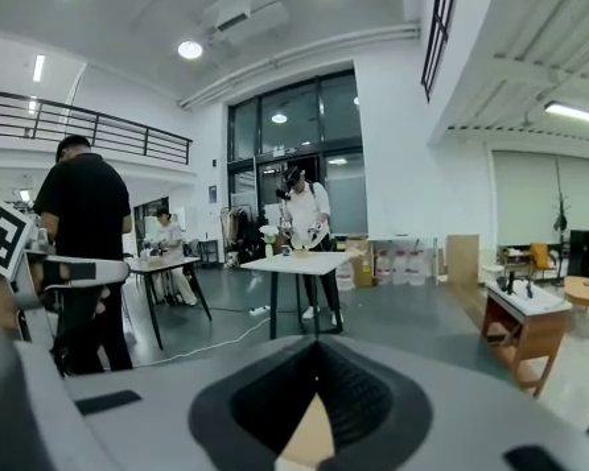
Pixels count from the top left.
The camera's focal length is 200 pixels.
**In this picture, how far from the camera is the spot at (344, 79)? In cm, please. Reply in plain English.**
In this image, the depth of the spot at (344, 79) is roughly 364.0 cm.

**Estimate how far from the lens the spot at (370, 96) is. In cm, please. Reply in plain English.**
Measured from the camera, the spot at (370, 96) is 316.6 cm away.

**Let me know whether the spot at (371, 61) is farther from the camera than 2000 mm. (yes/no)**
yes

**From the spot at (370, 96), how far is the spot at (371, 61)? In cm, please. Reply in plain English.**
Measured point to point, the spot at (370, 96) and the spot at (371, 61) are 88.2 cm apart.

